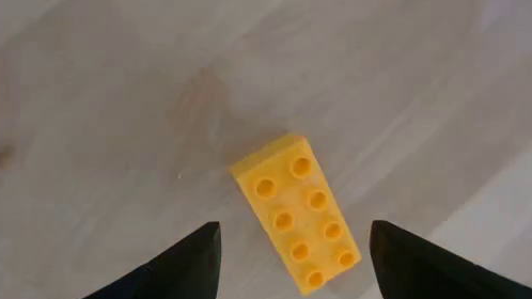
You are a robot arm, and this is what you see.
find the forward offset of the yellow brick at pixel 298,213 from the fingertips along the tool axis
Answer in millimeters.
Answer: 27
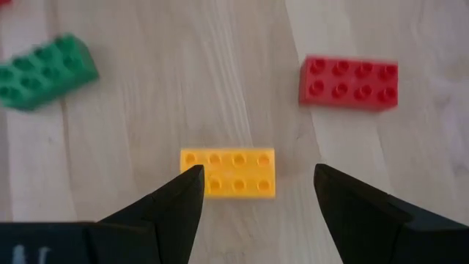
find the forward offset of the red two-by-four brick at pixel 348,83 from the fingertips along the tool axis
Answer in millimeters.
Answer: 69
